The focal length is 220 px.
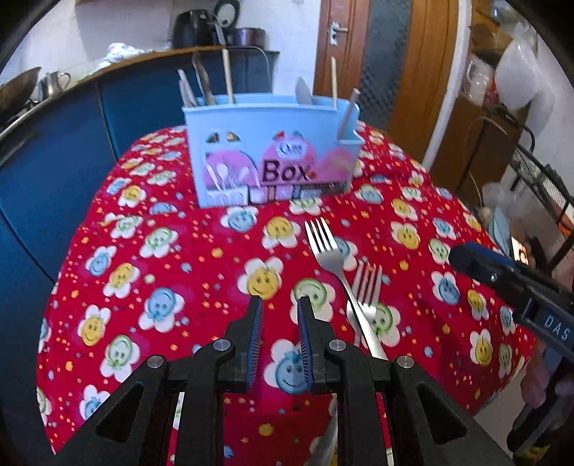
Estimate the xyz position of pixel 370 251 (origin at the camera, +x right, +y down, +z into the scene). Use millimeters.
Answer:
(84, 6, 199)

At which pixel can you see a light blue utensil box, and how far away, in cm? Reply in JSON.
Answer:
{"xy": [272, 153], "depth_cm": 19.9}

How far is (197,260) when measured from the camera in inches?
7.27

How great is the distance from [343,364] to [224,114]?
195mm

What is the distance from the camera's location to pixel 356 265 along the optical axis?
0.618ft

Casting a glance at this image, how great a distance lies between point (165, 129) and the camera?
0.412 metres

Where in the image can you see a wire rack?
(543, 181)

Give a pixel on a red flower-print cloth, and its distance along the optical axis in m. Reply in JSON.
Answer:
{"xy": [161, 269], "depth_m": 0.175}

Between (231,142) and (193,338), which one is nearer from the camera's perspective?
(193,338)

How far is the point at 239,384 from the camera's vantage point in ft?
0.199

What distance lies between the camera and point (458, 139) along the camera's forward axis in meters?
0.876

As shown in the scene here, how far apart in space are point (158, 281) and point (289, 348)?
0.395 ft

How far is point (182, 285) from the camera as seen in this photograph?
167mm

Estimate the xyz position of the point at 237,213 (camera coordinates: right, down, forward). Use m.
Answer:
(-0.046, -0.033, 0.224)

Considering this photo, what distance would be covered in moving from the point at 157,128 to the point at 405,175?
0.746 m

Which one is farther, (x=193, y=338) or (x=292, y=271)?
(x=292, y=271)

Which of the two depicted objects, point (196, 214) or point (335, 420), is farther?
point (196, 214)

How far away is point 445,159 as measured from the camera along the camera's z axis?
103.8 centimetres

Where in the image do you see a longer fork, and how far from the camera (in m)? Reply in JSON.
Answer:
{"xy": [330, 261], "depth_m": 0.190}

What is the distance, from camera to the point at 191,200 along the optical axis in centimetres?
25.9

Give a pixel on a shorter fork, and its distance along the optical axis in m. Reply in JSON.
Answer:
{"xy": [365, 286], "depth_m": 0.173}

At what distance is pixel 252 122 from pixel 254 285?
0.461 ft
